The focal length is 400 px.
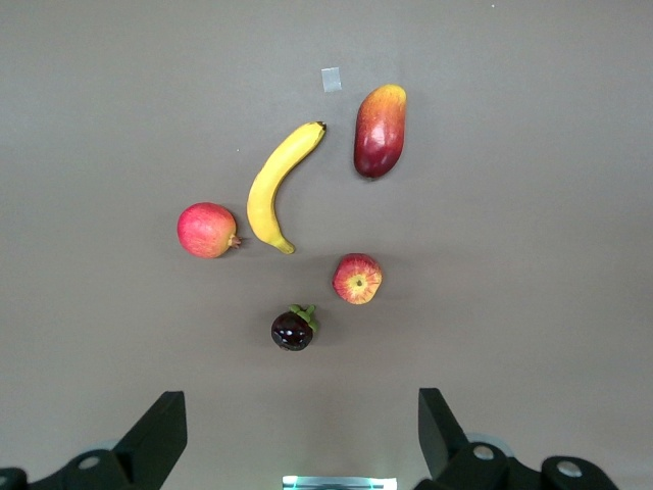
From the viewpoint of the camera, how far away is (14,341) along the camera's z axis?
643mm

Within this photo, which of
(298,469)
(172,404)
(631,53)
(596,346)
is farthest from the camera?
(298,469)

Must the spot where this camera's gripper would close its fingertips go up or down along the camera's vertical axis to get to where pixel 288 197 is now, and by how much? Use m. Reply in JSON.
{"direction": "up", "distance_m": 0.138}

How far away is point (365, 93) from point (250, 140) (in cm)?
17.3

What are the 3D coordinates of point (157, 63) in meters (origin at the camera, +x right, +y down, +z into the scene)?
(-0.237, -0.256, 0.540)

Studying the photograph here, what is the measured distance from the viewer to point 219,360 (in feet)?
2.092

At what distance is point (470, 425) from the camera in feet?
2.120

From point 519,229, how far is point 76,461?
1.927 feet

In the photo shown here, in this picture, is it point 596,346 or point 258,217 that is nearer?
point 258,217

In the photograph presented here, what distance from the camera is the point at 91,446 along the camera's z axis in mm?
683

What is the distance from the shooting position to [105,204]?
0.587 meters

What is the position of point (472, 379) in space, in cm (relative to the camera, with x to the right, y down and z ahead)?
(22.8, 20.7, 62.7)

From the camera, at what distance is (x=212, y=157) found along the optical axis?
0.566 meters

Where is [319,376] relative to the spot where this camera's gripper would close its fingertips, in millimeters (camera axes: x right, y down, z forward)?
(-6, 142, 472)

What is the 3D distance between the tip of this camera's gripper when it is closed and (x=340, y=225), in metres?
0.429

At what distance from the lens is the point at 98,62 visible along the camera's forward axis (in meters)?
0.542

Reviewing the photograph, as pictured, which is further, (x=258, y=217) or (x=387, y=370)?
(x=387, y=370)

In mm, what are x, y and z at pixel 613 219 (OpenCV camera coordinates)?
(409, -42, 564)

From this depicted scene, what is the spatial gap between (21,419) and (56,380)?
0.341ft

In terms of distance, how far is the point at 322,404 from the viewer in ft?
2.127

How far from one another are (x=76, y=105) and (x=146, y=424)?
58.7cm

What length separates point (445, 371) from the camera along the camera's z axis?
24.63 inches

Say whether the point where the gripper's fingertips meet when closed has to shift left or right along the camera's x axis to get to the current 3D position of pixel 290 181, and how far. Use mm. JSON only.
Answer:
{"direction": "left", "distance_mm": 46}

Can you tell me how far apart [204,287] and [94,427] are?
33.2 centimetres

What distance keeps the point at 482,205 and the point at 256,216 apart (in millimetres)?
321

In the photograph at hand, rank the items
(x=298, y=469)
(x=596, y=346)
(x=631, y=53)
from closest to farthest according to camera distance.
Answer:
(x=631, y=53) < (x=596, y=346) < (x=298, y=469)

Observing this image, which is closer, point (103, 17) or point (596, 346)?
point (103, 17)
